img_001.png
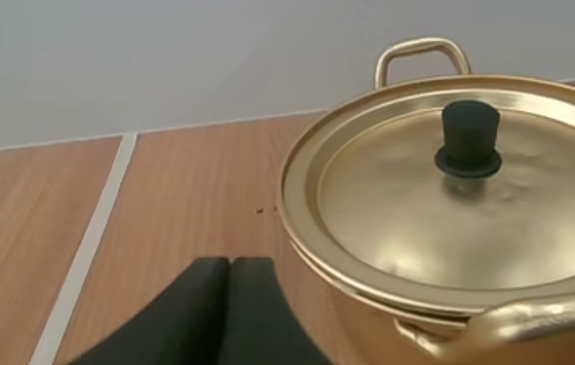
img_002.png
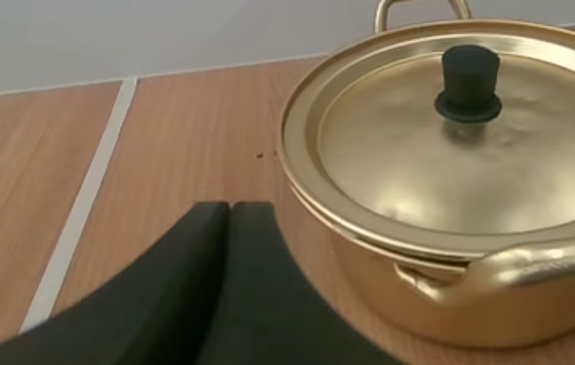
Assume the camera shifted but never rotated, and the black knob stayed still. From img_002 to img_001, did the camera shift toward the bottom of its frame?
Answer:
no
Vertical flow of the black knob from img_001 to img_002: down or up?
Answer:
up
